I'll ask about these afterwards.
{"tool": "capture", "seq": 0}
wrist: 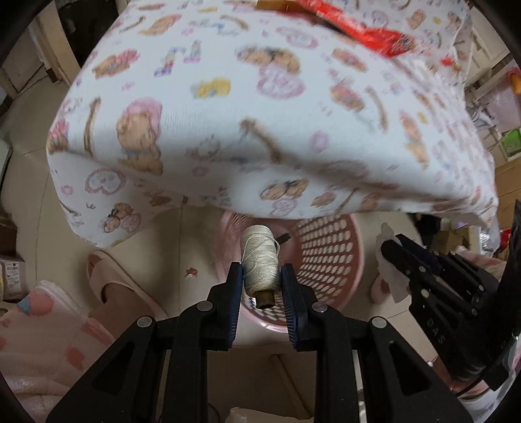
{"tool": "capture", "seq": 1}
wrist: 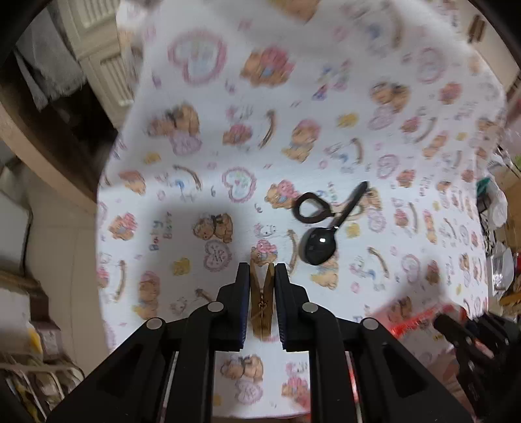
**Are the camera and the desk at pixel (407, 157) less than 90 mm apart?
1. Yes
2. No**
2

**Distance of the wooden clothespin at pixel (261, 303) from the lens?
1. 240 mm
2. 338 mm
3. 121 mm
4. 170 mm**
3

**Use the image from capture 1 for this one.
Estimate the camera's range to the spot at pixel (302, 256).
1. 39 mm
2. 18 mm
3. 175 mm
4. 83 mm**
3

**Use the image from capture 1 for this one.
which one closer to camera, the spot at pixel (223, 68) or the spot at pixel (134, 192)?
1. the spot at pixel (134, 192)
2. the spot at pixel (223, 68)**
2

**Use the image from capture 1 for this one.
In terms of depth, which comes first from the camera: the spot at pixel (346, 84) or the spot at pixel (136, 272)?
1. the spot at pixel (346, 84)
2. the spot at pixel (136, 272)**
1

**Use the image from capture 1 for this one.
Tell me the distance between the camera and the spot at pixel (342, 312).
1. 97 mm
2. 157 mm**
2

